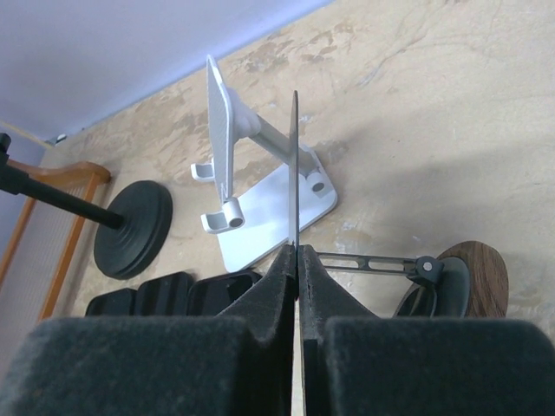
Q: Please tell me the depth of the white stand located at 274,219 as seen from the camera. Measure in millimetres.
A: About 302 millimetres
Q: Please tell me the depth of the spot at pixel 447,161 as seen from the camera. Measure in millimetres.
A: About 242 millimetres
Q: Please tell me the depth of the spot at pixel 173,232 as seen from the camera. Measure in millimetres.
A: About 385 millimetres
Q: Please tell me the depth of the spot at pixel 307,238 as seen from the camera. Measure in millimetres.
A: About 284 millimetres
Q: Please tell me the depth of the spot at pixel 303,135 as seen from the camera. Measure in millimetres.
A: About 331 millimetres
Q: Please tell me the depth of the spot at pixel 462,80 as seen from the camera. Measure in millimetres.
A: About 260 millimetres
